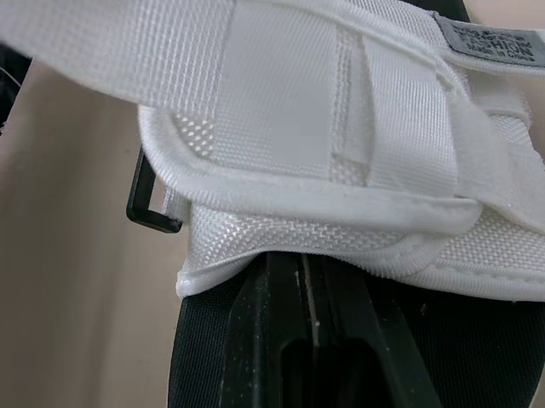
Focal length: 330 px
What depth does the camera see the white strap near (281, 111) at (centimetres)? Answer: 6.0 cm
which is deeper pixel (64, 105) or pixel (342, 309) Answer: pixel (64, 105)
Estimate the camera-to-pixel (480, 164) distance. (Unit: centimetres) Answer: 7.2 cm
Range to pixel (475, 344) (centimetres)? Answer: 7.8 cm
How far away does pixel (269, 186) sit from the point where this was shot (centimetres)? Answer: 6.1 cm
